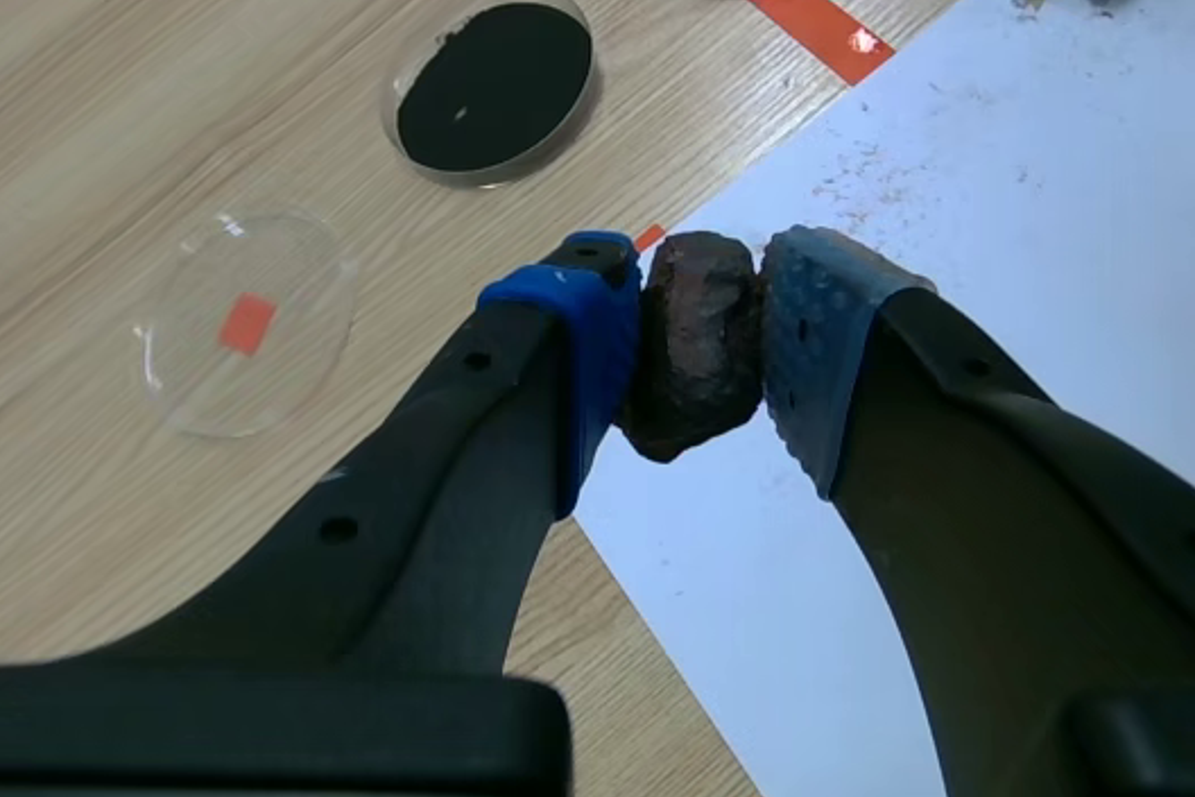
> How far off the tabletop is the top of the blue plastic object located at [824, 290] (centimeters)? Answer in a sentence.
It reaches 16.0 cm.
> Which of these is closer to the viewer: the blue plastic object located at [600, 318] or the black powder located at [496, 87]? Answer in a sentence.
I'd say the blue plastic object.
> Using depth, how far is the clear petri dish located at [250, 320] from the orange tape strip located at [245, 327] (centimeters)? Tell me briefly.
Close to 0.3 cm.
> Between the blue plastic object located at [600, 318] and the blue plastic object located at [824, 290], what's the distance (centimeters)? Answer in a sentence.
That's roughly 3.0 cm.
